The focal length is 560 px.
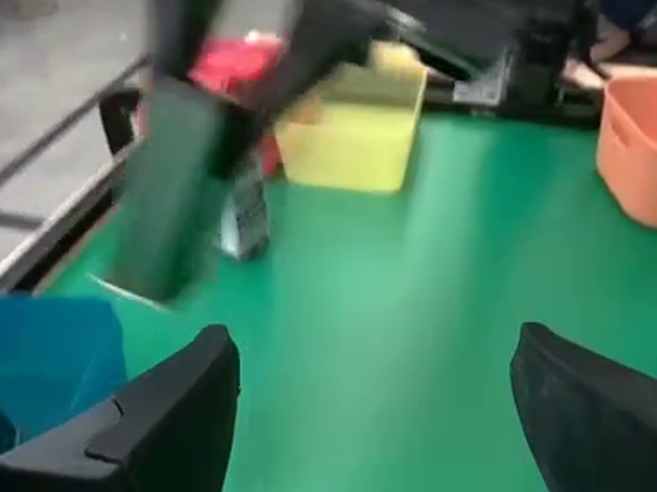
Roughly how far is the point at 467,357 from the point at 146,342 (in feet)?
0.731

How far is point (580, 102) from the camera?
610 mm

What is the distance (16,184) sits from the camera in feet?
6.618

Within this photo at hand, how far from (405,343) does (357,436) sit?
7.8 centimetres

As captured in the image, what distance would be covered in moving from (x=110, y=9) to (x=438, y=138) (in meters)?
3.472

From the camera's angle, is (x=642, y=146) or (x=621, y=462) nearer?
(x=621, y=462)

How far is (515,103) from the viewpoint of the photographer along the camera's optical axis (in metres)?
0.610

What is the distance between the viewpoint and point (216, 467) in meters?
0.087

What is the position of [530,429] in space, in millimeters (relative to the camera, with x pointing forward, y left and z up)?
(97, -35, -32)

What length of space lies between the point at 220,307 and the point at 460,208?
0.754ft

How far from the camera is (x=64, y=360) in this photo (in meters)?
0.352

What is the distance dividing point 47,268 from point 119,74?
8.456ft

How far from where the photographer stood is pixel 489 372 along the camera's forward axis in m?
0.363

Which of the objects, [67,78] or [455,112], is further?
[67,78]

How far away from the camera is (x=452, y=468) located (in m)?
0.314

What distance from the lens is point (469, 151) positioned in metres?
0.571

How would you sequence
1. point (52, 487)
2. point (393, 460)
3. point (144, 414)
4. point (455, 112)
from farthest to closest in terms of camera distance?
point (455, 112) → point (393, 460) → point (144, 414) → point (52, 487)

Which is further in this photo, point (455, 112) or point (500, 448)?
point (455, 112)

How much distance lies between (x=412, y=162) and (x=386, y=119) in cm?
8.6

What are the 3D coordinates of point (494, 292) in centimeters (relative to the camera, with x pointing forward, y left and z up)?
(41.9, -12.5, -3.5)

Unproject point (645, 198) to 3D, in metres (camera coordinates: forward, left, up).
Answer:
(0.455, -0.259, 0.039)

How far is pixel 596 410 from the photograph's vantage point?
3.06 inches

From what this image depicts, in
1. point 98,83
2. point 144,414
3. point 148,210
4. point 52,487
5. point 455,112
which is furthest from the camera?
point 98,83
